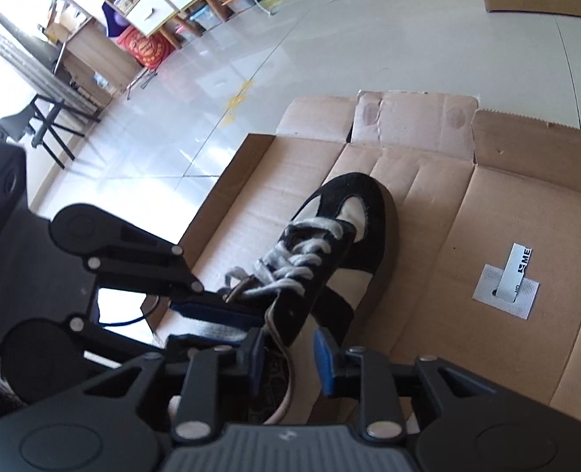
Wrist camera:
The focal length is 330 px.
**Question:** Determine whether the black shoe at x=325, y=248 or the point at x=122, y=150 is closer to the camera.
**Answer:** the black shoe at x=325, y=248

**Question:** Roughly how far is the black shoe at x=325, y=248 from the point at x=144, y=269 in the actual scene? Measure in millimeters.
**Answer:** around 116 millimeters

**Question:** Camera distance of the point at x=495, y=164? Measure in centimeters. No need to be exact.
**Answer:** around 24 centimeters

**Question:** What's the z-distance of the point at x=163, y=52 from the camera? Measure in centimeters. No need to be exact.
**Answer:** around 175 centimeters

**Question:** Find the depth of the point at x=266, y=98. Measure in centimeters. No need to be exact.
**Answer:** around 56 centimeters

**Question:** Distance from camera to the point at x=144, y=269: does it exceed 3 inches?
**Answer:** yep

